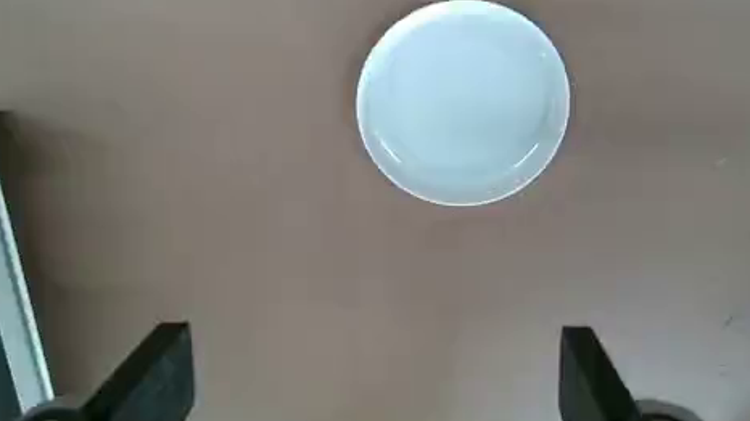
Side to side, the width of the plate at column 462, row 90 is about 18.7 cm.
